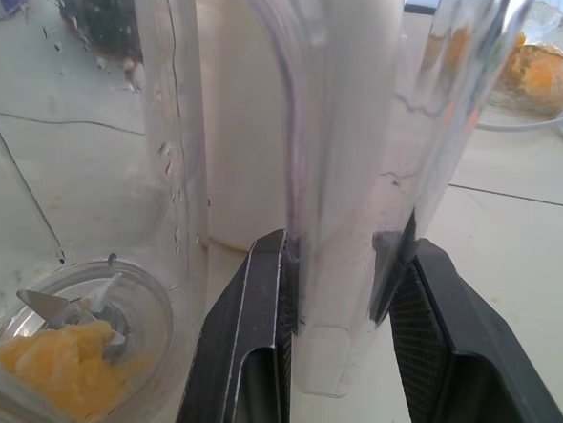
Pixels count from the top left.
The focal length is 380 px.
Q1. Can you tell if the point at [152, 317] is more than 0.2 m away from the camera?
A1. No

Q2. What's the 3D distance the point at [431, 374] to the point at [152, 317], in meters? Tell me briefly.
A2. Around 0.099 m.

Q3. How far does the camera sit from the point at [539, 213], in meters? Answer in a sentence.
A3. It's about 0.249 m away.

Q4. What's the z-distance of the point at [431, 374] from the camera, in meters? Answer in a sentence.
A4. It's about 0.064 m away.

